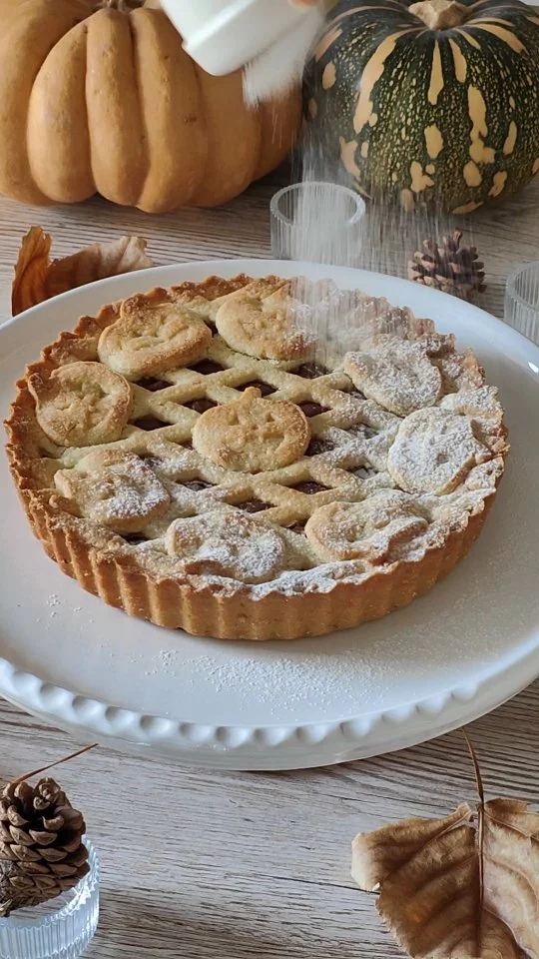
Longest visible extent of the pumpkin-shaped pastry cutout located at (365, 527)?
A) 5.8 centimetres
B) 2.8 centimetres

A)

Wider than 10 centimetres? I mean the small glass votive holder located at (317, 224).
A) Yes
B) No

B)

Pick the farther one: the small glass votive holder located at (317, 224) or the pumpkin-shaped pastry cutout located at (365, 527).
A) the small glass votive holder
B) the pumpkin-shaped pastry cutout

A)

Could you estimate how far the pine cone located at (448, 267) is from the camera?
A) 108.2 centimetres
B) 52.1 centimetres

A)

